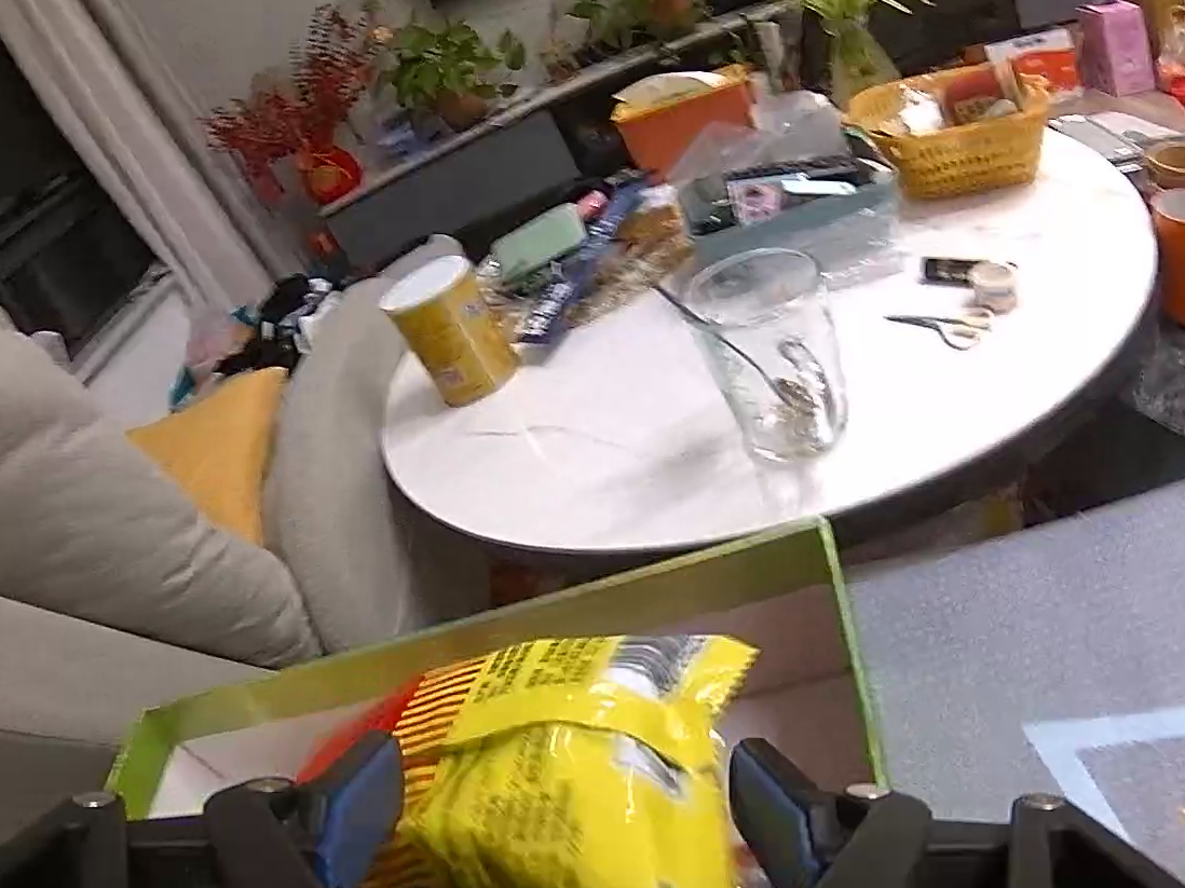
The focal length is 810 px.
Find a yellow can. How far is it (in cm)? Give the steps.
Location: (439, 310)
Endpoints: (417, 354), (487, 308)
Span in the image = sqrt((487 - 417)^2 + (354 - 308)^2) = 84 px
Physical span ≈ 7.5 cm
Distance = focal length * physical span / span in the image = 810 * 7.5 / 84 = 72.3 cm
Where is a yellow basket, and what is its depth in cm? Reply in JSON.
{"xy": [991, 154], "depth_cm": 56.4}
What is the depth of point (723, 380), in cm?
46.9
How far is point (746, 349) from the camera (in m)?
0.437
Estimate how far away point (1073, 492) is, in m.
0.455
